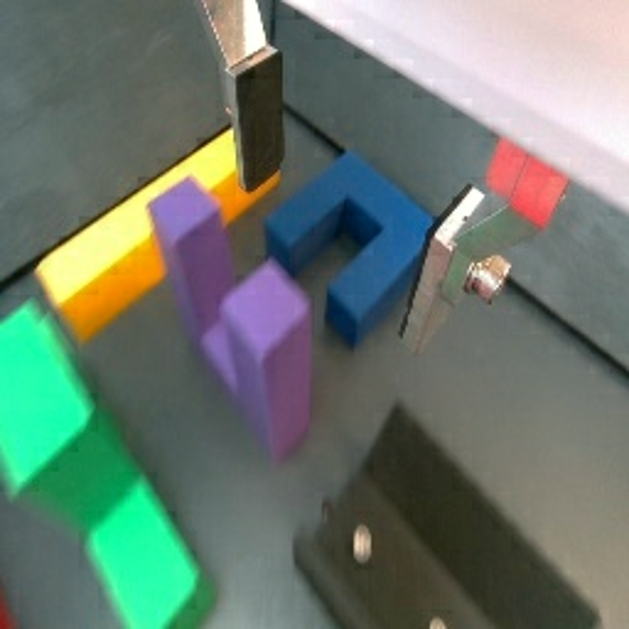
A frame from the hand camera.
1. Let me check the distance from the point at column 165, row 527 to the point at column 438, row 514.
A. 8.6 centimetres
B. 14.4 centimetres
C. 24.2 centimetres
B
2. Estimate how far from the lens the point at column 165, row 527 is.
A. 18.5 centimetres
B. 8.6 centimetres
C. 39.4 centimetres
A
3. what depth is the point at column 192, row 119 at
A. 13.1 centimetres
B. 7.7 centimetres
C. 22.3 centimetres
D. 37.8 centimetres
D
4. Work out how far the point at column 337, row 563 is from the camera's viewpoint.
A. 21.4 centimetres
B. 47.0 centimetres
A
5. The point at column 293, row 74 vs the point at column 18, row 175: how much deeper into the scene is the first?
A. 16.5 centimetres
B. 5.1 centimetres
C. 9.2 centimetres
C
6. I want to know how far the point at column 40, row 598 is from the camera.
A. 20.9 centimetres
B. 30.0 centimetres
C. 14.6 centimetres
A
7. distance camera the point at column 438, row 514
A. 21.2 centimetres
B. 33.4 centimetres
A
